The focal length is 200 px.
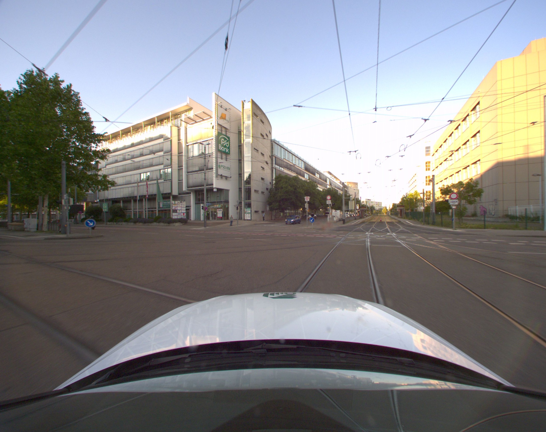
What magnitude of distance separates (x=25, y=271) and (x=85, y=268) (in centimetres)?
167

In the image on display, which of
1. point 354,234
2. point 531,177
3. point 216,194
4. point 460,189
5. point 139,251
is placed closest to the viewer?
point 139,251

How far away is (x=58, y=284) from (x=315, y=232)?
1741 centimetres

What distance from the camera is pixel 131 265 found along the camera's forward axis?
22.5 feet

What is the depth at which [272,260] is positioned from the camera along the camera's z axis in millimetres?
7354

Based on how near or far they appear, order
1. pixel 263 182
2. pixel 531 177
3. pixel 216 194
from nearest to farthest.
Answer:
1. pixel 531 177
2. pixel 216 194
3. pixel 263 182

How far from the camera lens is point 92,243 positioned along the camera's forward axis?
13.2 meters

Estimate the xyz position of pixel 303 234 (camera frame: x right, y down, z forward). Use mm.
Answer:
(2299, 1666, 17862)

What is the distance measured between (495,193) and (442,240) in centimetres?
2719

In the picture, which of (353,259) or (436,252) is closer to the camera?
(353,259)

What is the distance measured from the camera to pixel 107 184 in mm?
23784

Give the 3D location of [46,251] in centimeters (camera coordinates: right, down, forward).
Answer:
(-1139, 180, 1012)

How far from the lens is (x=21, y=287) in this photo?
483cm

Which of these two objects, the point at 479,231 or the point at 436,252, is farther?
the point at 479,231

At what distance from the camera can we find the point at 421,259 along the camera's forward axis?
7.08 meters

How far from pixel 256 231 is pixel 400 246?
50.9 feet

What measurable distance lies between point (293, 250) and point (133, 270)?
20.1ft

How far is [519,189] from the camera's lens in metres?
26.9

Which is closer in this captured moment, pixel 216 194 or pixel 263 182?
pixel 216 194

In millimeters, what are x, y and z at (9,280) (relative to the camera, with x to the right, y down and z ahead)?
(-7166, 1718, 5468)

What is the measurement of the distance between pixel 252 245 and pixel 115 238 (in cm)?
1258

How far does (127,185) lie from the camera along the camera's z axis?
183 feet

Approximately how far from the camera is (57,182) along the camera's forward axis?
64.3ft
